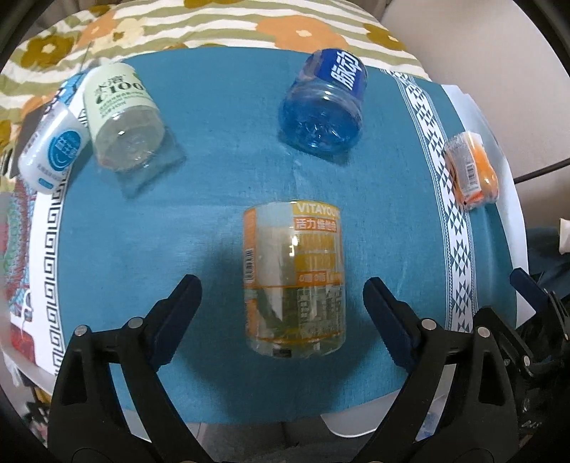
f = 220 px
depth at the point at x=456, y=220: 20.3 cm
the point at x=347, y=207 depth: 17.8 cm
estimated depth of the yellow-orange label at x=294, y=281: 9.8 cm
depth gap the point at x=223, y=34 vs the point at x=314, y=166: 27.4 cm
